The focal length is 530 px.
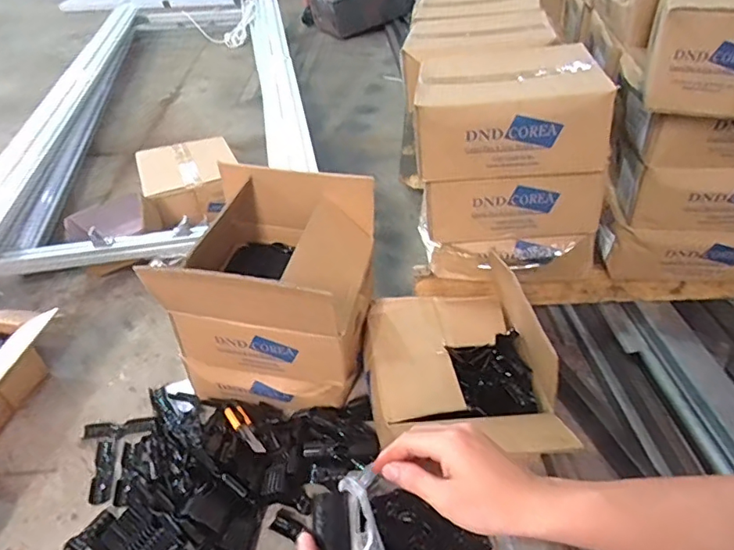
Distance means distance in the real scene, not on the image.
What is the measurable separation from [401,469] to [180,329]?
59.9 cm

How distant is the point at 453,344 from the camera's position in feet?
3.31

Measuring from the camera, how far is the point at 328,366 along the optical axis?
912mm

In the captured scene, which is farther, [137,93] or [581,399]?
[137,93]

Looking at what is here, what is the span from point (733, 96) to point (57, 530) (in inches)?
49.09

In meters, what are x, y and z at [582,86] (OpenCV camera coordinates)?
(0.329, -0.288, 0.811)

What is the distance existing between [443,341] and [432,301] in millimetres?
111

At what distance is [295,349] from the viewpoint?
0.90 metres

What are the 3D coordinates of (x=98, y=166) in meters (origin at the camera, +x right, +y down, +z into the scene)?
(-0.929, -0.376, 1.864)

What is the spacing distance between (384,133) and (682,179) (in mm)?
1233

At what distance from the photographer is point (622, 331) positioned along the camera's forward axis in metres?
1.12

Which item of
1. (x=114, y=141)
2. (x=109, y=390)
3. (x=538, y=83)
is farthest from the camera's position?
(x=114, y=141)

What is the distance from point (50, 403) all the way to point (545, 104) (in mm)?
1084

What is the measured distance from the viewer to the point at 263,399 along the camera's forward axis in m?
1.02

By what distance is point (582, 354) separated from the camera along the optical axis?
112.7cm

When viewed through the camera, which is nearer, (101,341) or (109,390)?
(109,390)

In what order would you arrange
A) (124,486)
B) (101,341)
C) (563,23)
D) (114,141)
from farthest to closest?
(114,141) → (563,23) → (101,341) → (124,486)

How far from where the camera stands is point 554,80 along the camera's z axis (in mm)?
824

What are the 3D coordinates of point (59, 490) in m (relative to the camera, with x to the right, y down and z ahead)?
(-0.542, 0.380, 0.938)

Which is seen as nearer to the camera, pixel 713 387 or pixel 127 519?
pixel 127 519

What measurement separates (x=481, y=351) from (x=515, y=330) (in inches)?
3.40

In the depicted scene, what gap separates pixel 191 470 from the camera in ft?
2.93

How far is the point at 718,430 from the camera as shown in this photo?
3.011ft
